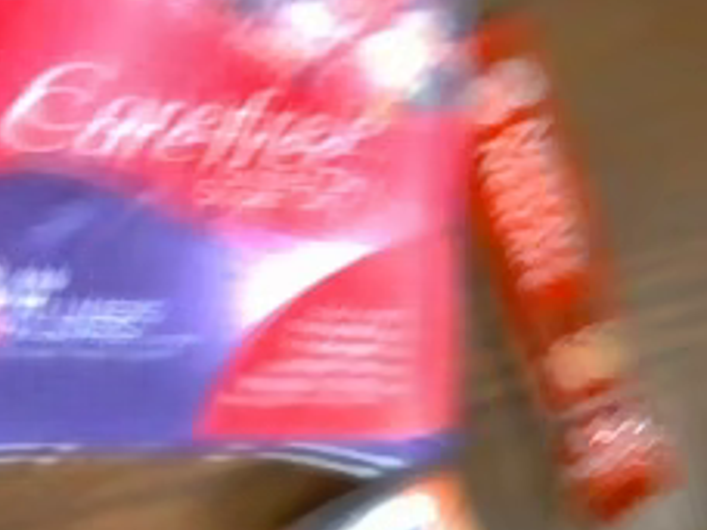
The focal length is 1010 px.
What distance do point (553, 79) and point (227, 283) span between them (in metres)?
0.143

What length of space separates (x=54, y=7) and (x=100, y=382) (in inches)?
3.14

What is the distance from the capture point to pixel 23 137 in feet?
0.697

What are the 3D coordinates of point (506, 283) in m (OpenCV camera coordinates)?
(0.047, 0.006, 0.307)

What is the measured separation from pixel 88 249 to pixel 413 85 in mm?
84

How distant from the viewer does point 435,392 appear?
0.795ft

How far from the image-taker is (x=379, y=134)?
237mm

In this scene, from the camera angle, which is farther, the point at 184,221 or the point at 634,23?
the point at 634,23

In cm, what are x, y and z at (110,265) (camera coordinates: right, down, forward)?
(-5.2, 0.0, 21.7)

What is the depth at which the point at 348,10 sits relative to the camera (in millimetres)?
236

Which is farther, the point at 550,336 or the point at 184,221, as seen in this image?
the point at 550,336

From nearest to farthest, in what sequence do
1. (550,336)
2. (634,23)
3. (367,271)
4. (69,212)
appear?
(69,212) → (367,271) → (550,336) → (634,23)

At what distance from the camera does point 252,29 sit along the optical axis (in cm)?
22.9

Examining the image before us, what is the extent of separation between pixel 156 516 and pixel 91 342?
0.255ft

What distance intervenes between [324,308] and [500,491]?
0.108 metres

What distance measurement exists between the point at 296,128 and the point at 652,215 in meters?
0.147

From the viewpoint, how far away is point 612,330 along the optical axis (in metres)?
0.318

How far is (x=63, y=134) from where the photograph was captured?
0.215m

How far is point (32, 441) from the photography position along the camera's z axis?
0.704ft

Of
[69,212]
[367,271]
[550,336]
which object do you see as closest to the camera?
[69,212]

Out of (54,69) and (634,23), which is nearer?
(54,69)

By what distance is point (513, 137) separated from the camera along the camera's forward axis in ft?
1.002

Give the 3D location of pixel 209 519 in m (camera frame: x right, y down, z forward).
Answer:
(-0.040, 0.071, 0.278)
